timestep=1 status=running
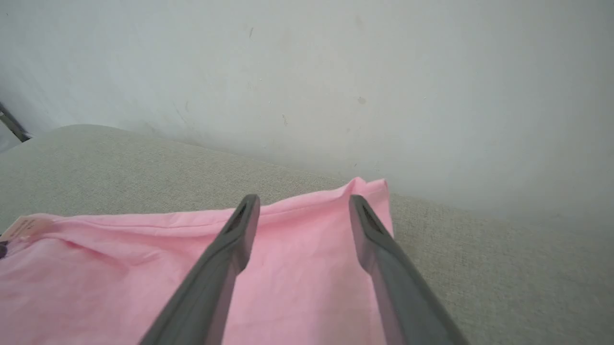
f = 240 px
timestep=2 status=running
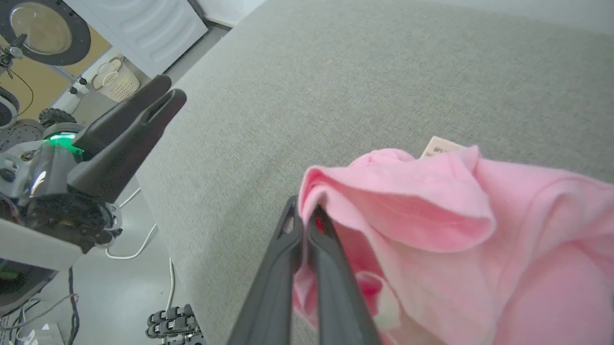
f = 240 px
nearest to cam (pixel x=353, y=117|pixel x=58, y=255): pixel x=58, y=255
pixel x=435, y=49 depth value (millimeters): 254
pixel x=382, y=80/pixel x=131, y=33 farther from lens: pixel x=131, y=33
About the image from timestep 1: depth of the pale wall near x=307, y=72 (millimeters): 302
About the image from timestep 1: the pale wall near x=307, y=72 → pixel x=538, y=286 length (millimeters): 310
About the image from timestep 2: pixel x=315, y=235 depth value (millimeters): 79
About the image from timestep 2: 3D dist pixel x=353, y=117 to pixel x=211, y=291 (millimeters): 221
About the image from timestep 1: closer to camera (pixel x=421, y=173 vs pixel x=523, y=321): pixel x=523, y=321
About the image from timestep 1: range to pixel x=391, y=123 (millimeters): 301
